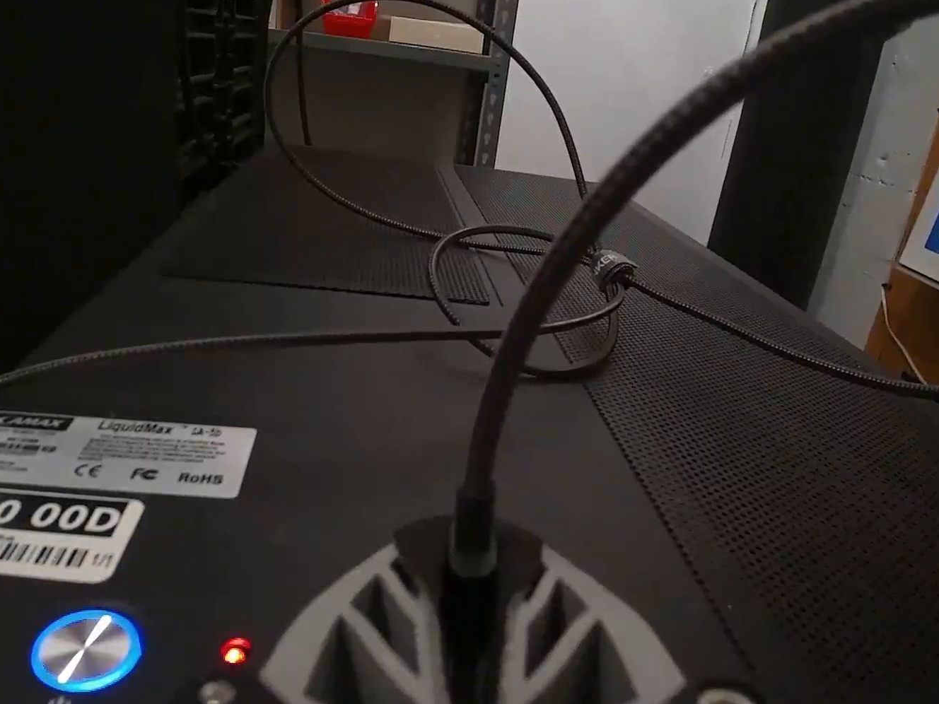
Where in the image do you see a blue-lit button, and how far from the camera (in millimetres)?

column 83, row 650, 106 mm

